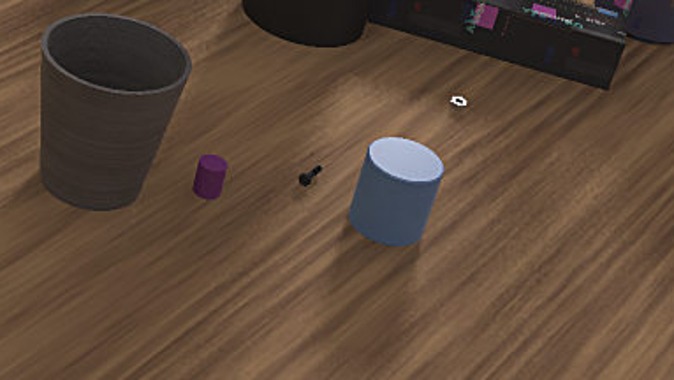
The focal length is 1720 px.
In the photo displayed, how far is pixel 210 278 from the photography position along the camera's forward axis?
926mm

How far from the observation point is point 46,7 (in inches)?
44.09

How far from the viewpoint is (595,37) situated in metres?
1.194

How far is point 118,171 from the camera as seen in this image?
3.060 ft

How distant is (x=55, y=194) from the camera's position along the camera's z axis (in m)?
0.949
